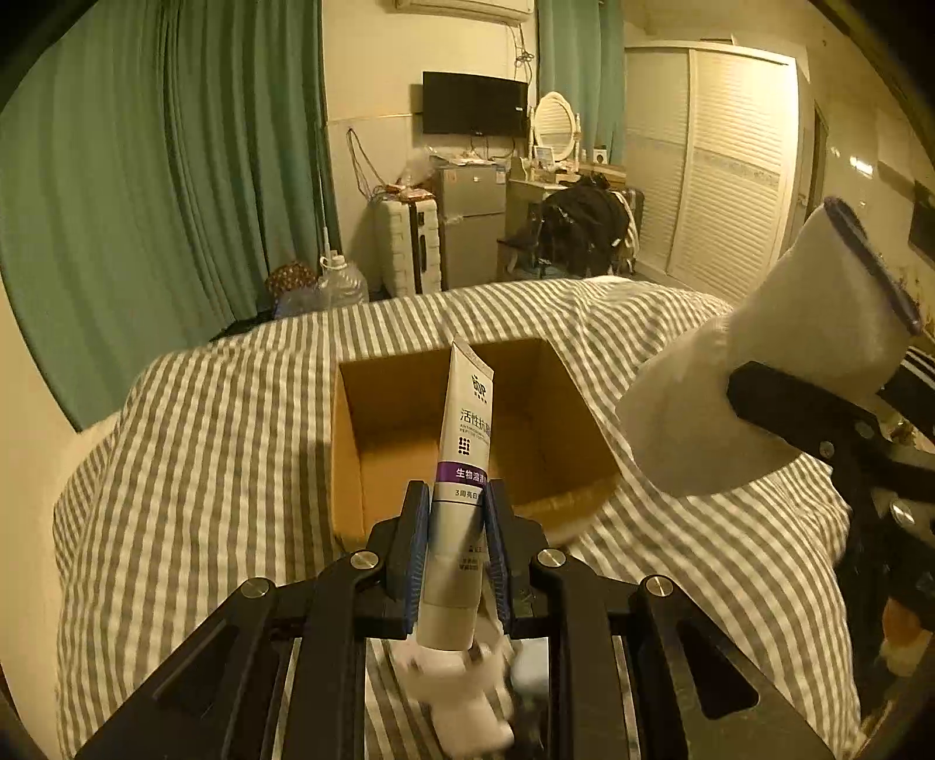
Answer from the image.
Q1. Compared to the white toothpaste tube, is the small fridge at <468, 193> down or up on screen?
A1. up

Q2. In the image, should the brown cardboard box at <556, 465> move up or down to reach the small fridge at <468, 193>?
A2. up

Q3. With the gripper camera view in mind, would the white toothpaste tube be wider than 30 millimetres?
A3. no

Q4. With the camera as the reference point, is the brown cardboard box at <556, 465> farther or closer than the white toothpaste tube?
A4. farther

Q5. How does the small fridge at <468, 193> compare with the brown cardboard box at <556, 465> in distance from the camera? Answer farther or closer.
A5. farther

